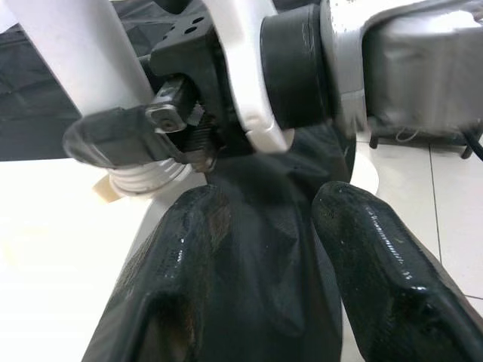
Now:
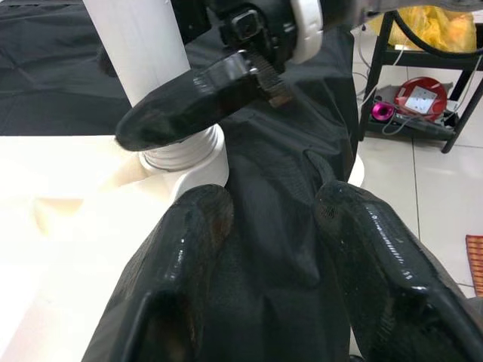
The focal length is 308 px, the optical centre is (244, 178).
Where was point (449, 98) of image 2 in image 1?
hidden
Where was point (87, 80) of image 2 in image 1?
hidden
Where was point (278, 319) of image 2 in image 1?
out of view
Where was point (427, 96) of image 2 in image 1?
hidden
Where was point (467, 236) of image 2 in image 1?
out of view
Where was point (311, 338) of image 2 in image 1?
out of view
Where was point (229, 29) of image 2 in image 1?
moved
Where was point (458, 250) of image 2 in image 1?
out of view
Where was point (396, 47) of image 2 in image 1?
hidden
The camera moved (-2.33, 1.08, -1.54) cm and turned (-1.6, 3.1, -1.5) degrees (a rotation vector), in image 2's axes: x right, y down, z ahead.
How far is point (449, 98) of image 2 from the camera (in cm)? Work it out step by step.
In image 1: hidden, so can't triangulate
Depth: about 121.1 cm
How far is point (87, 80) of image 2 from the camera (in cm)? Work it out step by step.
In image 1: hidden, so can't triangulate
Depth: about 31.2 cm
